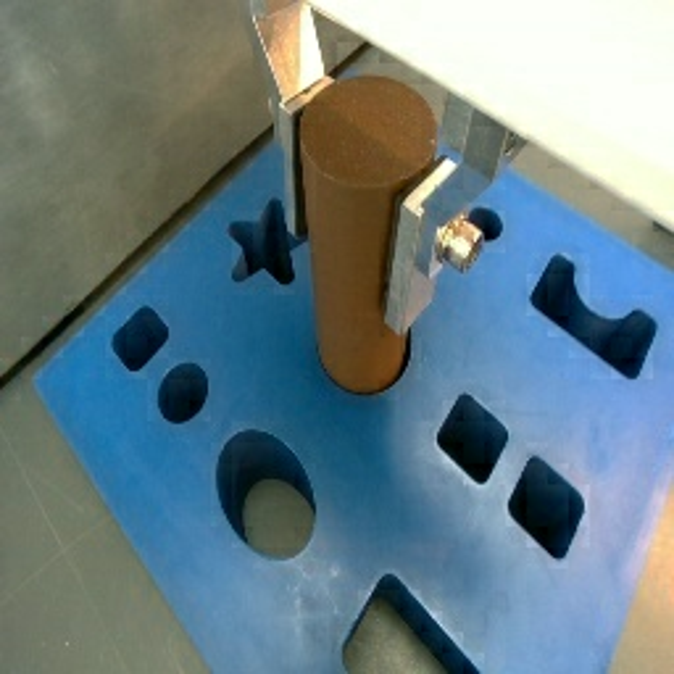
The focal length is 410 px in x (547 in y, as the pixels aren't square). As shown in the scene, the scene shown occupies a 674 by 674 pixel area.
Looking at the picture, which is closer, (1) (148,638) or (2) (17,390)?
(1) (148,638)

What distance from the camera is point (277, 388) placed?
182 mm

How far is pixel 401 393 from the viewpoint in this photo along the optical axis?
179mm

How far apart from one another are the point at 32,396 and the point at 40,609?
95 millimetres

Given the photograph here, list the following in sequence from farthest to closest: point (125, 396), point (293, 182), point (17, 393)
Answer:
1. point (17, 393)
2. point (125, 396)
3. point (293, 182)

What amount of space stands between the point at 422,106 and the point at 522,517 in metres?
0.15

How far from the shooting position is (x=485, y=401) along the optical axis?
17.5 cm

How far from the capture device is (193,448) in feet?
0.57

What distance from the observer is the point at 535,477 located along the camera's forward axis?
17.3cm

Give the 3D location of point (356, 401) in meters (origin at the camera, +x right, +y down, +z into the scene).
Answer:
(0.012, 0.020, 0.178)

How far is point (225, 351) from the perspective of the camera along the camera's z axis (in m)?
0.19

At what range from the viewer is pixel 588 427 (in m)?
0.17

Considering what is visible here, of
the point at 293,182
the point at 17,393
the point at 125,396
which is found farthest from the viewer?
the point at 17,393

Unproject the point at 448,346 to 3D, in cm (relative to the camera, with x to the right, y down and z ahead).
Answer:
(5.4, 0.2, 18.7)

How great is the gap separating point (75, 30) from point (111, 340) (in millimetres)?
168

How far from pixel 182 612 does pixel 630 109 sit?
164mm

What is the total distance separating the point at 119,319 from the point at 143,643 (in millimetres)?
115

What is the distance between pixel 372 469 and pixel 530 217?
13.5 centimetres

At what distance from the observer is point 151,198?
0.29m

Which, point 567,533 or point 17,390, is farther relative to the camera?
point 17,390

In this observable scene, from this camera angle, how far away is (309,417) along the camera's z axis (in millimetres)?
176

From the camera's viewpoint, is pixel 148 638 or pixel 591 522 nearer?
pixel 591 522

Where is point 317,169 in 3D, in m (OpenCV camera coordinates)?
(-0.003, -0.036, 0.118)
